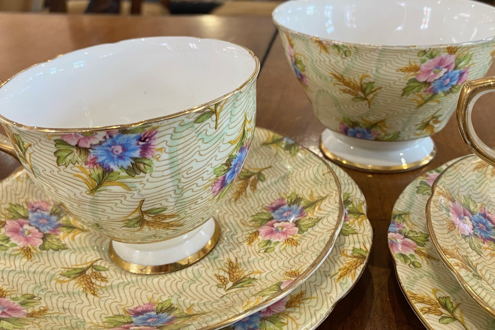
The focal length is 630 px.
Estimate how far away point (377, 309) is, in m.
0.203
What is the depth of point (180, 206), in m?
0.200
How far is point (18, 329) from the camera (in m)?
0.180
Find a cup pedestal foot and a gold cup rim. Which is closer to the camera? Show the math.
Cup pedestal foot: pixel (377, 153), depth ≈ 27.8 cm
Gold cup rim: pixel (131, 124), depth ≈ 17.8 cm
Comparison: 17.8 < 27.8
Closer to the camera: gold cup rim
